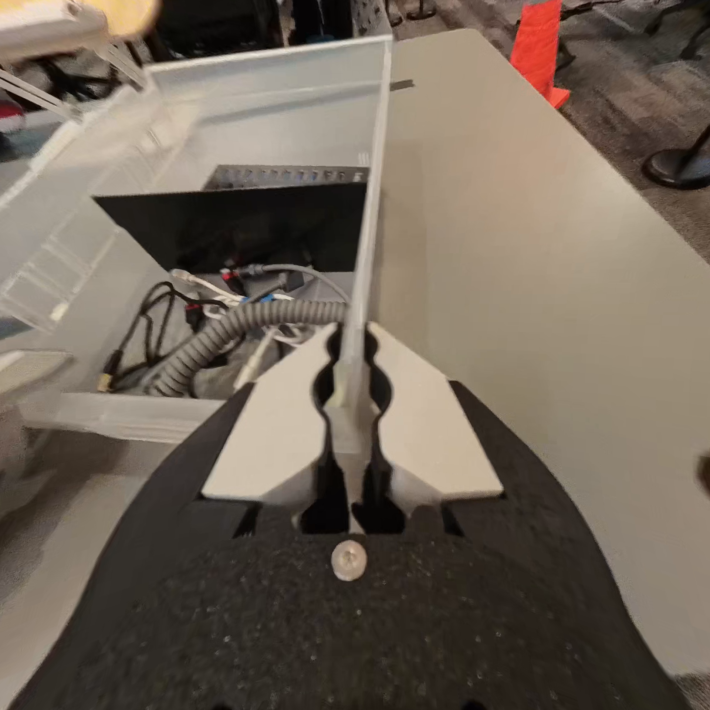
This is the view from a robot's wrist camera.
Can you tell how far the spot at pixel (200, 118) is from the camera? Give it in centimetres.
The camera is 28.3 cm from the spot at pixel (200, 118).
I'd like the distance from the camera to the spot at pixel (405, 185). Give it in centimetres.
30.0 cm, roughly.
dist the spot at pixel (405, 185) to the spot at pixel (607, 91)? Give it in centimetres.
About 219.0 cm, straight-line.
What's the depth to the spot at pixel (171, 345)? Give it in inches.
It's 8.9 in away.
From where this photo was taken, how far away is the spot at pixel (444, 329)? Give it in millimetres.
212 mm, roughly.
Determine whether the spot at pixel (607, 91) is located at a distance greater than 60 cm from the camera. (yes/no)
yes
